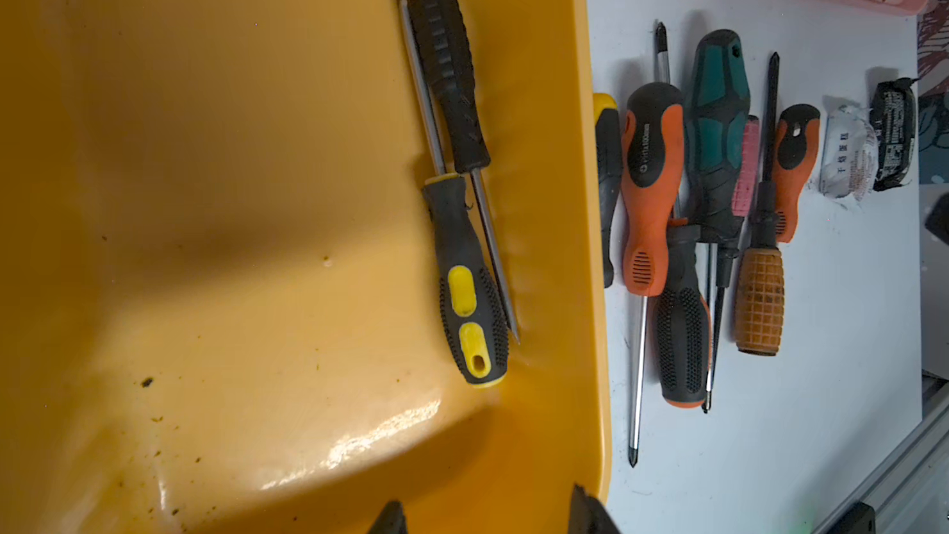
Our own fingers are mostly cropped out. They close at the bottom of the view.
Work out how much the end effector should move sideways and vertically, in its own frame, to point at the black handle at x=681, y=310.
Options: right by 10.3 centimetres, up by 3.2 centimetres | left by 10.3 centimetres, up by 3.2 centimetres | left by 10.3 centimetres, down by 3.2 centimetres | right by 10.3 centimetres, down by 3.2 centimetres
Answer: right by 10.3 centimetres, down by 3.2 centimetres
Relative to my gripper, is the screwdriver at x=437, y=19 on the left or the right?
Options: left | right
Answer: left
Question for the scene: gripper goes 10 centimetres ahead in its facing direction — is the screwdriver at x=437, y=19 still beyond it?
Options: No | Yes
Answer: Yes
